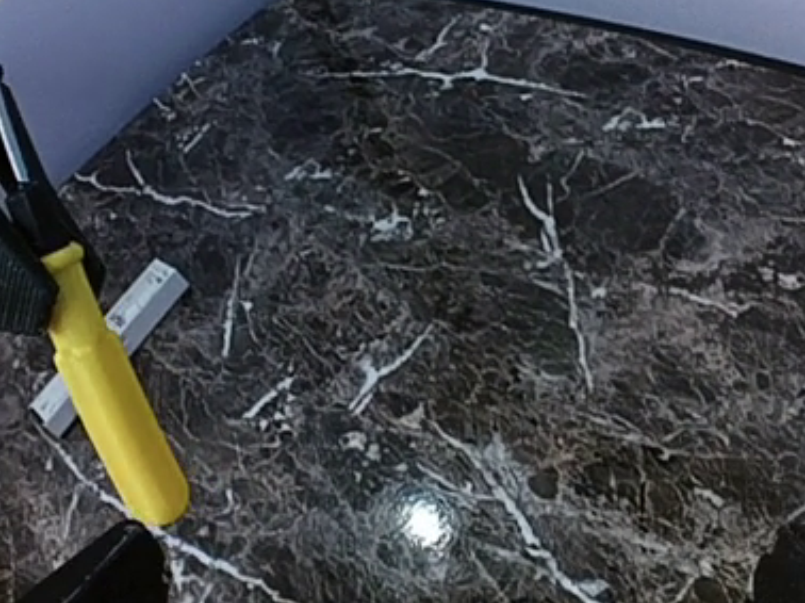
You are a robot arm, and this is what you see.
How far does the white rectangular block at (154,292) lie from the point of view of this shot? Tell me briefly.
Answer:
It's about 19.4 in away.
